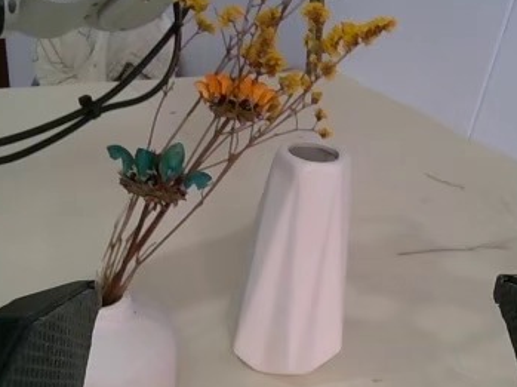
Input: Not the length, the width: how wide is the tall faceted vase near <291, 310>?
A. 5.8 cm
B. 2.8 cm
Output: A.
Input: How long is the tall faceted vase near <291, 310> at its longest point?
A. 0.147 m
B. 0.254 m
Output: A.
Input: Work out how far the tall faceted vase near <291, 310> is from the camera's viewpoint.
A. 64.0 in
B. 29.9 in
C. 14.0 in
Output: C.
